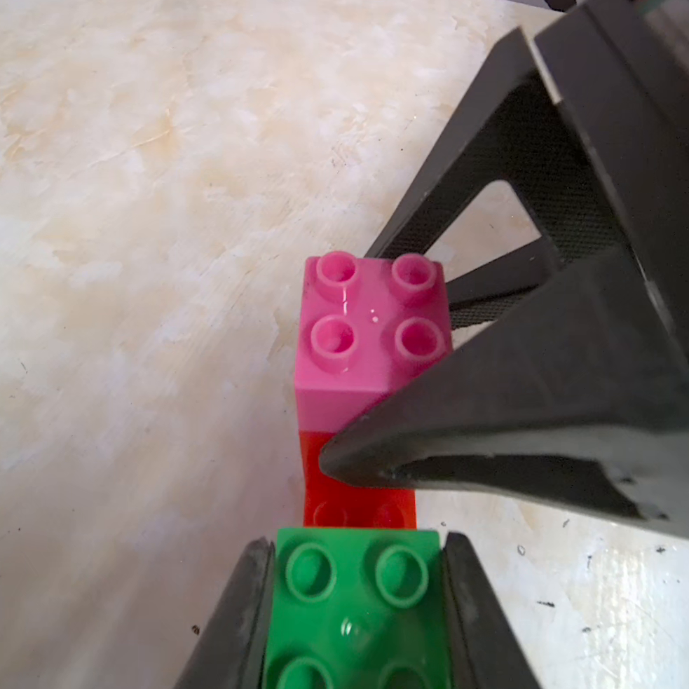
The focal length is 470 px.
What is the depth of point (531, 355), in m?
0.063
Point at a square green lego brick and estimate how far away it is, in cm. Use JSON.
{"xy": [356, 650], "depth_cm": 7.4}
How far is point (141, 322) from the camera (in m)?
0.234
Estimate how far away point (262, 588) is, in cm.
7.3
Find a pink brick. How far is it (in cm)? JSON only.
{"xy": [374, 323], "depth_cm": 9.7}
